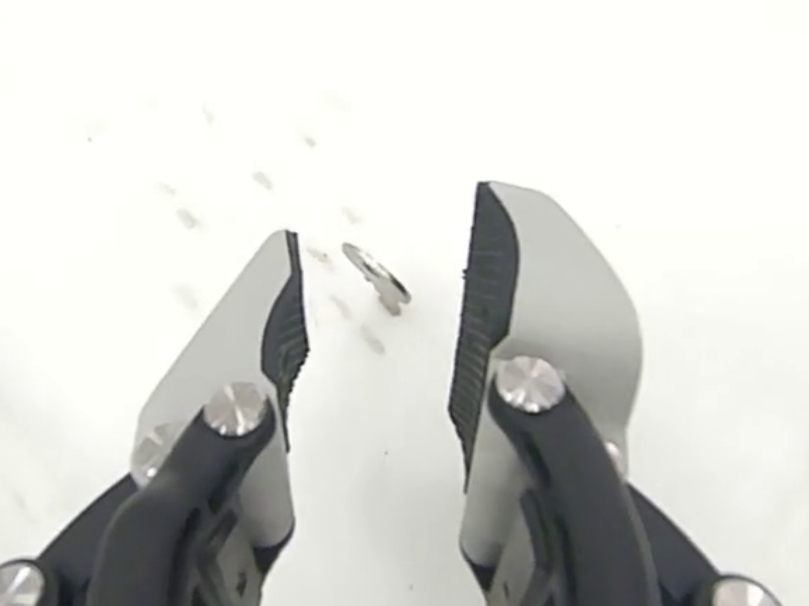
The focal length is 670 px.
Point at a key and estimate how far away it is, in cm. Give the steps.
Position in the image: (384, 277)
Edges: (354, 245), (403, 308)
Span in pixels = √((403 − 354)² + (308 − 245)²) = 80 px
Actual span ≈ 2.0 cm
Depth = focal length × actual span / span in pixels = 670 × 2.0 / 80 = 16.8 cm
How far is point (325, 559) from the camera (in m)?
0.154
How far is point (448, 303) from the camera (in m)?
0.162
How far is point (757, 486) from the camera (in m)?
0.135
